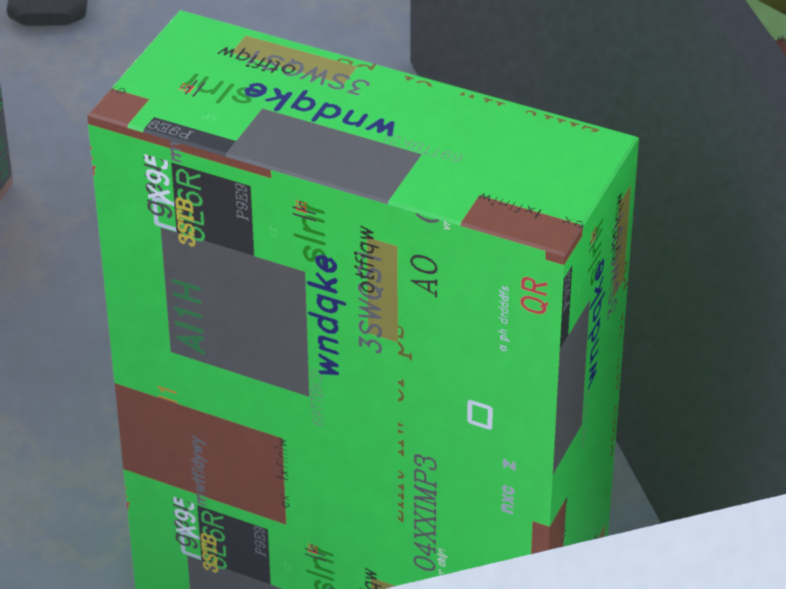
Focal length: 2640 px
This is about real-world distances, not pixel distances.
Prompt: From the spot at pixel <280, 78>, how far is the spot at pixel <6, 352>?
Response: 0.259 m

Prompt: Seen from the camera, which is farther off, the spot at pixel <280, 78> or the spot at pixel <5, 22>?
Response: The spot at pixel <5, 22>

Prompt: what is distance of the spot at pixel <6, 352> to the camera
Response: 0.990 m

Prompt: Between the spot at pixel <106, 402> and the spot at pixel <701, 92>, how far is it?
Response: 0.282 m

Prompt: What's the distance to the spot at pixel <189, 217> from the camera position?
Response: 0.770 m

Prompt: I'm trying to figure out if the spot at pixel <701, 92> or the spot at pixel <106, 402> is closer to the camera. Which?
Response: The spot at pixel <701, 92>

